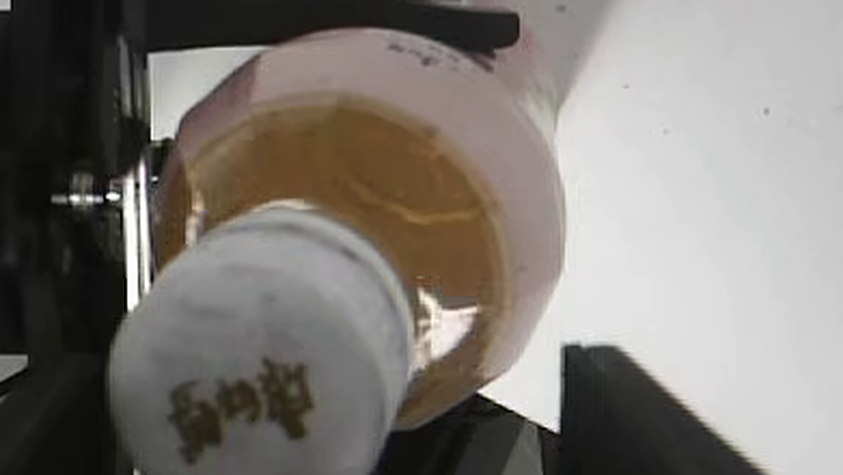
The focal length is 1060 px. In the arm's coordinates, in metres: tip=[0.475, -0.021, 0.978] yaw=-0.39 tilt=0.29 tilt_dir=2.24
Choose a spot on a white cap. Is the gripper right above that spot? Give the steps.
White cap: pixel (264, 396)
Where the gripper would land: (333, 426)
Offset right in the image ≈ -0.003 m
Offset up in the image ≈ 0.012 m
Image right, in the arm's axes = (cos(yaw), sin(yaw)) = (cos(-0.39), sin(-0.39)) = (0.925, -0.380)
Image up, in the arm's axes = (-sin(yaw), cos(yaw)) = (0.380, 0.925)
Move = offset right × image right + offset up × image up = -0.003 × (0.925, -0.380) + 0.012 × (0.380, 0.925) = (0.002, 0.012) m
Goal = tip + move = (0.475, -0.021) + (0.002, 0.012) = (0.477, -0.009) m
Length of the move = √(0.002² + 0.012²) = 0.012 m
Lined up (within 0.02 m)? 0.012 < 0.02, so yes
